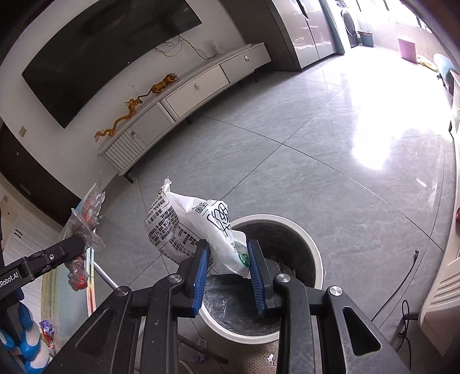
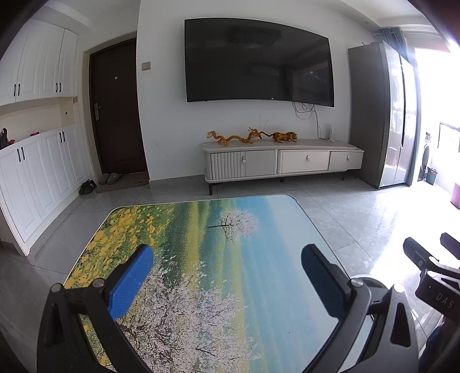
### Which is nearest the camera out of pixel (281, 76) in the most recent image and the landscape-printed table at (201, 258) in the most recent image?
The landscape-printed table at (201, 258) in the most recent image.

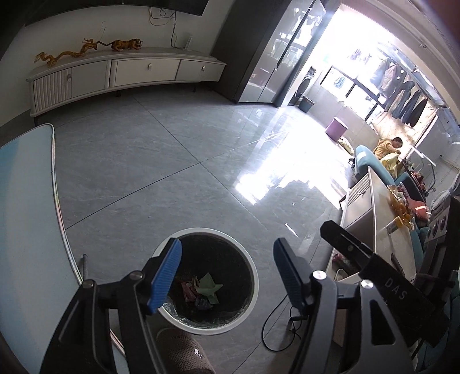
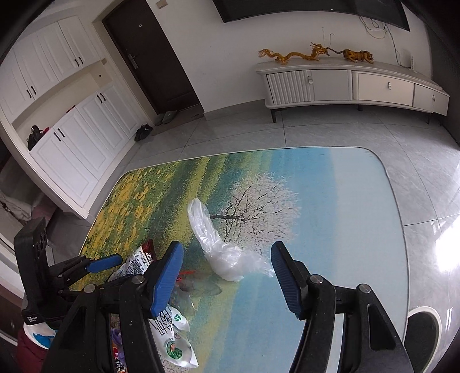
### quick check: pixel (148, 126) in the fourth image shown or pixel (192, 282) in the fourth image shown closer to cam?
Pixel (192, 282) in the fourth image shown.

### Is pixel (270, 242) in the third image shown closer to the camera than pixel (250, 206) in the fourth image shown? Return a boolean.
False

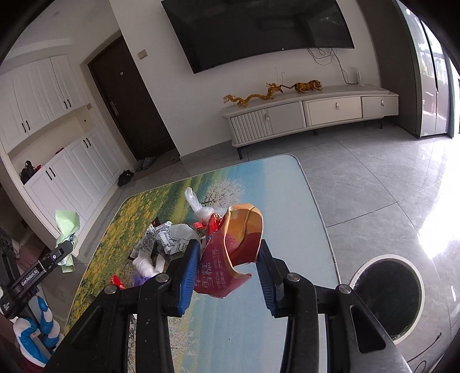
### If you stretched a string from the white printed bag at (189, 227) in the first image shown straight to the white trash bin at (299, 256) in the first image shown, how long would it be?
29.0 centimeters.

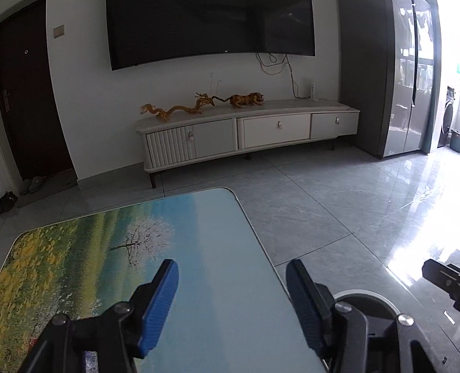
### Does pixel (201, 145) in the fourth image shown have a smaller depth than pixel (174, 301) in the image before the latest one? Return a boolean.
False

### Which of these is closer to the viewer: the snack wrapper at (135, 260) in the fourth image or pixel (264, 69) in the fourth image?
The snack wrapper at (135, 260) in the fourth image.

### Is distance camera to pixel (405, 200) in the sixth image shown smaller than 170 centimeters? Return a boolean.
True

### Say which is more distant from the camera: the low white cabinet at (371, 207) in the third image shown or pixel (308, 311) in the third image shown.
The low white cabinet at (371, 207) in the third image shown.

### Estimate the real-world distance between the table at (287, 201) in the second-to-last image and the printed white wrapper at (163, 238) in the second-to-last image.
22.4 centimeters.

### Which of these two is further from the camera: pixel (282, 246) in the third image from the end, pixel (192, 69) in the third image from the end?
Pixel (192, 69) in the third image from the end.

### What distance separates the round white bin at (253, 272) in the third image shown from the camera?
39.0 centimeters.

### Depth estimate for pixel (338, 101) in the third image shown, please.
281.3 centimeters.

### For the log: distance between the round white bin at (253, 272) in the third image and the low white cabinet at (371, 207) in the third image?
73.6 centimeters.

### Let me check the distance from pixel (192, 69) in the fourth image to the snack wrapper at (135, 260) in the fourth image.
153.0 centimeters.

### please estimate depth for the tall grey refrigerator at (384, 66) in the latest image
134.3 centimeters.

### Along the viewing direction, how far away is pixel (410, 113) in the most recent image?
155.0 centimeters.

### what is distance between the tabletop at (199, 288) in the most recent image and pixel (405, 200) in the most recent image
149.9 centimeters.

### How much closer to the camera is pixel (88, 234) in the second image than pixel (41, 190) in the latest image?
55.8 centimeters.

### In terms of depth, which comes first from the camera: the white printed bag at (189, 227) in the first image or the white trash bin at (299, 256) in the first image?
The white printed bag.

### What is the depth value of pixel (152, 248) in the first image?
82.8 centimeters.

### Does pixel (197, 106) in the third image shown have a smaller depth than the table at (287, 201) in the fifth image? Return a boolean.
False

